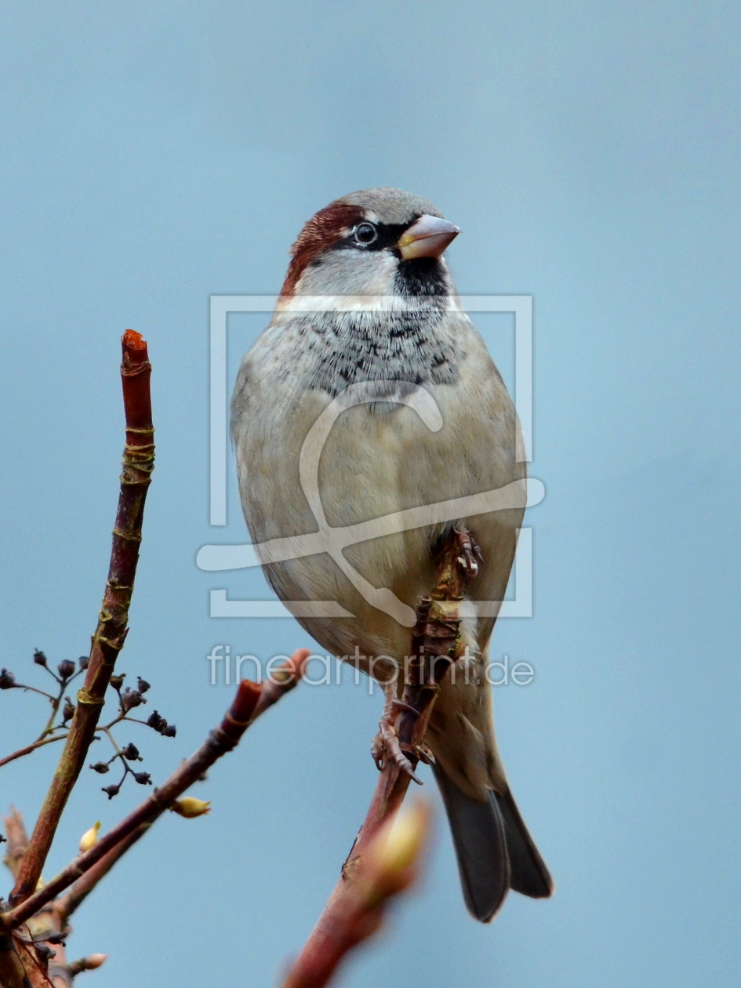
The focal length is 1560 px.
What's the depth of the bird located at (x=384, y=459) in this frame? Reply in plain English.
From the lens, the bird located at (x=384, y=459) is about 272 mm away.
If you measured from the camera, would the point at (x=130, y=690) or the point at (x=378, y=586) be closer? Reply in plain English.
For the point at (x=130, y=690) versus the point at (x=378, y=586), closer to the camera is the point at (x=130, y=690).
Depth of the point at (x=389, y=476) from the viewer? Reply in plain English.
The camera sees the point at (x=389, y=476) at a depth of 273 mm.
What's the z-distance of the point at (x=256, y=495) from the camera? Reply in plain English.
The z-distance from the camera to the point at (x=256, y=495) is 288 mm.
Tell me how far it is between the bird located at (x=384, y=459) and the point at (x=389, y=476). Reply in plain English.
As the crow flies, the bird located at (x=384, y=459) to the point at (x=389, y=476) is 3 mm.
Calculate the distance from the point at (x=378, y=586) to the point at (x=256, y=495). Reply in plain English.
Measured in 3D, the distance from the point at (x=378, y=586) to the point at (x=256, y=495) is 28 mm.
